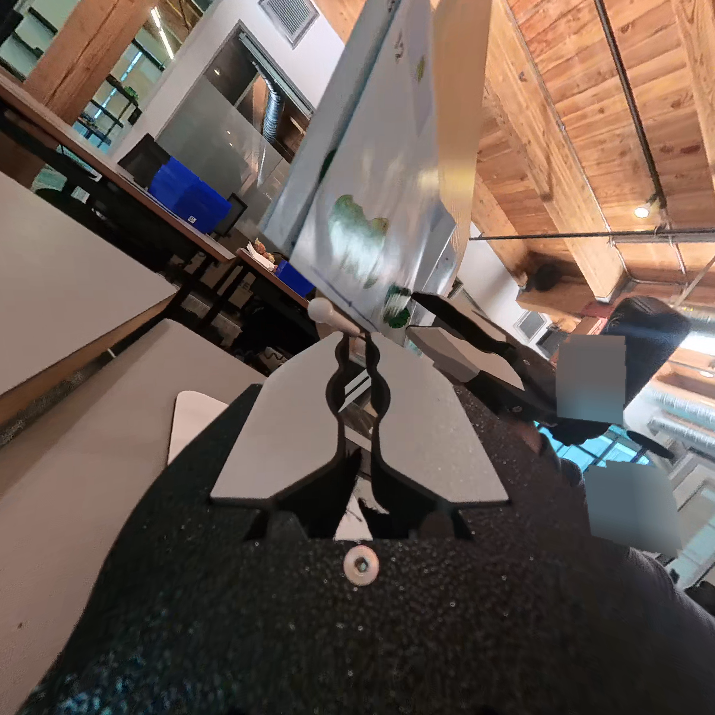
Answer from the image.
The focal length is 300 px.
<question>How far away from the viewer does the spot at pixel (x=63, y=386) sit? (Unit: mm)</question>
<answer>About 217 mm.</answer>
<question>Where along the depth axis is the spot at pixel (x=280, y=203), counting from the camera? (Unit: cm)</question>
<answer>About 10 cm.</answer>
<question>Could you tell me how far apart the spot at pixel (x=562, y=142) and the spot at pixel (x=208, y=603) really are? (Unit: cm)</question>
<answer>About 385 cm.</answer>
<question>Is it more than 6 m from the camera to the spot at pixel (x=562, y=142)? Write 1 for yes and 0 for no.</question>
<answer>0</answer>
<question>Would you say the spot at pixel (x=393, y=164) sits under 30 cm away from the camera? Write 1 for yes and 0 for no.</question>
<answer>1</answer>
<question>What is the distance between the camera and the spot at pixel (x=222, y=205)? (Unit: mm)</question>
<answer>About 1704 mm.</answer>
